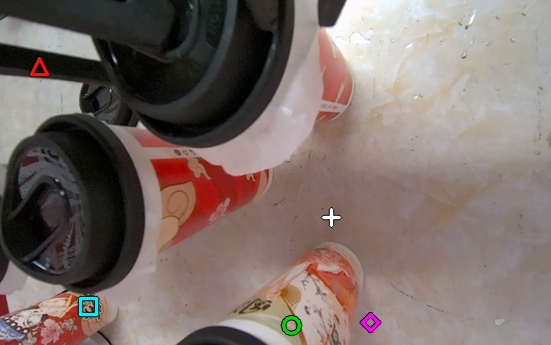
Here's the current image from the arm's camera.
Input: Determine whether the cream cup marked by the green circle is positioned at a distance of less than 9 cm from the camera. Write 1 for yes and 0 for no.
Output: 0
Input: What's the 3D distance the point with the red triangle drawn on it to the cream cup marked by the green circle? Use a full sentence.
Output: From the point with the red triangle drawn on it to the cream cup marked by the green circle it is 16.2 cm.
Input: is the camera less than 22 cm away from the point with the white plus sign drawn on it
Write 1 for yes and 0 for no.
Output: 0
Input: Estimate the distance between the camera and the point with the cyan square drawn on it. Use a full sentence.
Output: The point with the cyan square drawn on it appears at a camera distance of 41.6 cm.
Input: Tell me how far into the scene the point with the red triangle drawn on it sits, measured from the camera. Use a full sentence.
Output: In camera coordinates, the point with the red triangle drawn on it has a depth of 14.2 cm.
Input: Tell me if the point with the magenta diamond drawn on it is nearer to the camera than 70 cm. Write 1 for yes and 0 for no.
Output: 1
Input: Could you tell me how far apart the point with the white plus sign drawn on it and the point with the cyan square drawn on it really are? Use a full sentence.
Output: A string stretched from the point with the white plus sign drawn on it to the point with the cyan square drawn on it would measure 35.5 cm.
